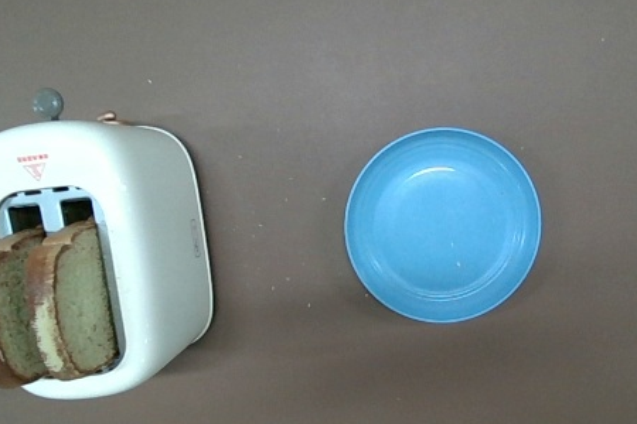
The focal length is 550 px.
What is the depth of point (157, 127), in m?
0.57
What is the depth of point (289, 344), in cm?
59.8
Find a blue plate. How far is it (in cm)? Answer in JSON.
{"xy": [442, 225], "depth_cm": 57.0}
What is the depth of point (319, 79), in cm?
56.1
